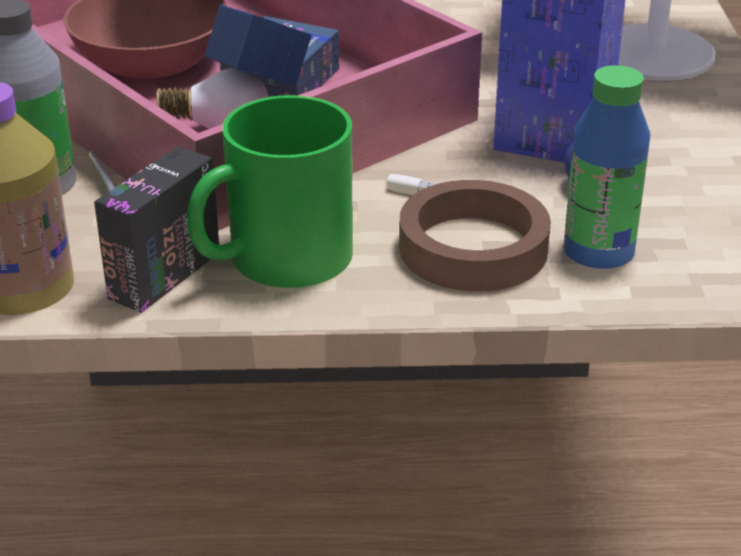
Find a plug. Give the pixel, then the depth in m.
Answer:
(406, 184), 0.965 m

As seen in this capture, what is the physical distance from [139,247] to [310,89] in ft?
0.99

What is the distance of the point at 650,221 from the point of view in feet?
3.09

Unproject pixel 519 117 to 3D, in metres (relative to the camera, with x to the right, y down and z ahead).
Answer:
(0.110, -0.119, 1.001)

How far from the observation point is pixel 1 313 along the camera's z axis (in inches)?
33.60

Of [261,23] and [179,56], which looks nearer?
[261,23]

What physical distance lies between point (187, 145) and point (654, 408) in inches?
47.59

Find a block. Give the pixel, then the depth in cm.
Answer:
(257, 45), 97.7 cm

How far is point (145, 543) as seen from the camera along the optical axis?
68.09 inches

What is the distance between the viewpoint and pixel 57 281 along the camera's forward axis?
33.80 inches

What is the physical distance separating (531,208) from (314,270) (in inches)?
6.12

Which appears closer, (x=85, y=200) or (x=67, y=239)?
(x=67, y=239)

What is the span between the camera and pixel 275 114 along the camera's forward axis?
89.2cm

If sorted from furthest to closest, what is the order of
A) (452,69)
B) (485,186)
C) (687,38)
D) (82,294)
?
(687,38)
(452,69)
(485,186)
(82,294)

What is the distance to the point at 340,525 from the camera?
69.08 inches

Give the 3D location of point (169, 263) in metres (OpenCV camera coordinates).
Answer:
(-0.128, -0.009, 0.862)

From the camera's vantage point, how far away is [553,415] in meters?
1.93

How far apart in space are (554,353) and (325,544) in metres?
0.94

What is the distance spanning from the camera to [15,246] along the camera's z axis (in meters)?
0.83
